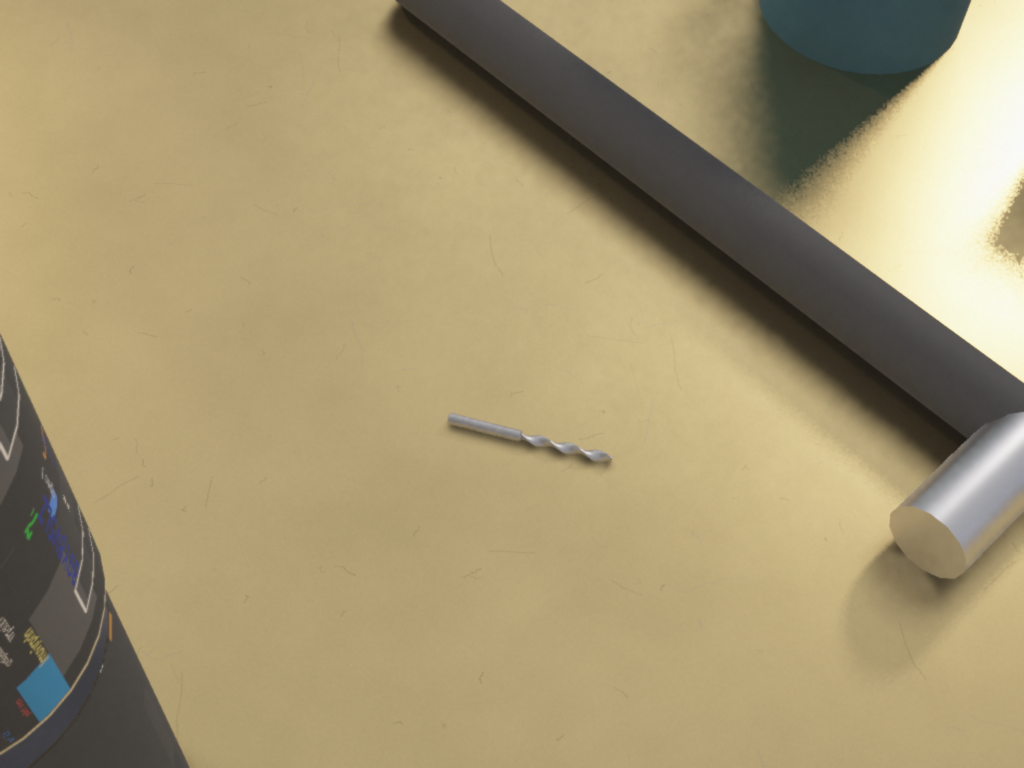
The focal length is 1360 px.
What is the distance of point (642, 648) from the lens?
0.396 metres

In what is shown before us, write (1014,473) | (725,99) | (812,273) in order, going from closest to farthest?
(1014,473), (812,273), (725,99)

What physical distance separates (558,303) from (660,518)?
89mm

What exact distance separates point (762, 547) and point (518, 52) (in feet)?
0.686

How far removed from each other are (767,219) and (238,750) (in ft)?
0.789

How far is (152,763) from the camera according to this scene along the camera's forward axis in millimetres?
307

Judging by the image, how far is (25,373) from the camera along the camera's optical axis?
1.456 feet

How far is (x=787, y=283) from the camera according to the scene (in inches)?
17.93

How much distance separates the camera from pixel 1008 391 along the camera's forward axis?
16.59 inches

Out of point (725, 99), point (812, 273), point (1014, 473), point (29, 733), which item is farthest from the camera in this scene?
point (725, 99)

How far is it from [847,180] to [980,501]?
0.155m

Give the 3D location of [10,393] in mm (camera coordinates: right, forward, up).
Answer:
(-76, 206, -1)

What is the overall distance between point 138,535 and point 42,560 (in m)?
0.191

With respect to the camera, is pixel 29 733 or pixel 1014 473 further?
pixel 1014 473

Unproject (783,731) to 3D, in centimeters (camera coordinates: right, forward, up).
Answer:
(7.6, 38.3, -9.8)

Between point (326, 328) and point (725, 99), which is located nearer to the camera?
point (326, 328)

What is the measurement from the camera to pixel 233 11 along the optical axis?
548 mm

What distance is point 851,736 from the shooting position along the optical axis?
38.2cm

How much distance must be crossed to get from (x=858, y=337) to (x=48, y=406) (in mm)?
263

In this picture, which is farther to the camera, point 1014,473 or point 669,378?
point 669,378

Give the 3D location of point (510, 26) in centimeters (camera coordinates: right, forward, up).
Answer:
(-0.1, 51.1, 13.4)

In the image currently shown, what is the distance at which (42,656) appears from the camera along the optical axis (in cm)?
23.5

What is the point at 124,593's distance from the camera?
400mm
